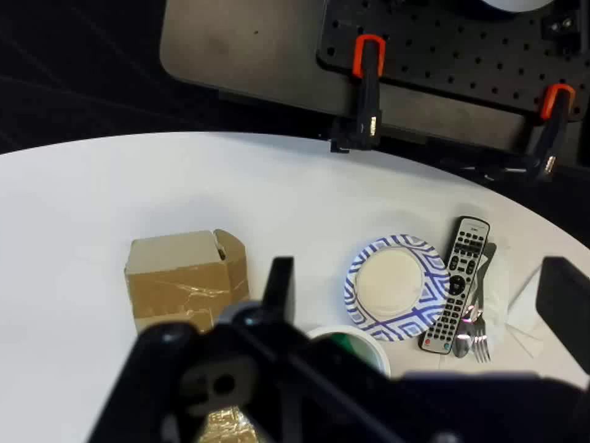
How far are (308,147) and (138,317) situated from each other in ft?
0.991

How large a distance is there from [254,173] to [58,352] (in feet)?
1.129

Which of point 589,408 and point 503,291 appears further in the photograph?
point 503,291

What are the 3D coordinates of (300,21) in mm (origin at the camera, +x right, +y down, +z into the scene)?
(6, -203, 458)

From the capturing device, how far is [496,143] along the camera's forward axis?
496 mm

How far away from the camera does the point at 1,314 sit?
1.949ft

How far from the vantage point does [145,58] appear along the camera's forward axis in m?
1.217

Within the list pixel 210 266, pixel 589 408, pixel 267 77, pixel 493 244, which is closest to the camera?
pixel 589 408

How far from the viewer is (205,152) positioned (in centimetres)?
59.3

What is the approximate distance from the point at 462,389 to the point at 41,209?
0.602m

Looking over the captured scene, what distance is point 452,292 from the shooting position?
65.0cm

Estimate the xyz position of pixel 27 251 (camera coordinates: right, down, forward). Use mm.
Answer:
(-330, 38, 587)

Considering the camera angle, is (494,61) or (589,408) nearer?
(589,408)

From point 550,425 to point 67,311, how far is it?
0.628m

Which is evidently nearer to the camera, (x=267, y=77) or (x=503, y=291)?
(x=267, y=77)

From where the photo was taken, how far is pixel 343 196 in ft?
2.048

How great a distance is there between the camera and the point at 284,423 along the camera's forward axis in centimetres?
10.0

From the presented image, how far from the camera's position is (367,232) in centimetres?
63.6

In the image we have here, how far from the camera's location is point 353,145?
0.499 m

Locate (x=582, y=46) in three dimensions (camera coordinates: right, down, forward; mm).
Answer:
(314, -191, 471)

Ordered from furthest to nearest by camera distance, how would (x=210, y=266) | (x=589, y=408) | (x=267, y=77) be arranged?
(x=210, y=266) → (x=267, y=77) → (x=589, y=408)

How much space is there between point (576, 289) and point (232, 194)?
1.666 feet

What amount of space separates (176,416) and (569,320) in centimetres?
11.6
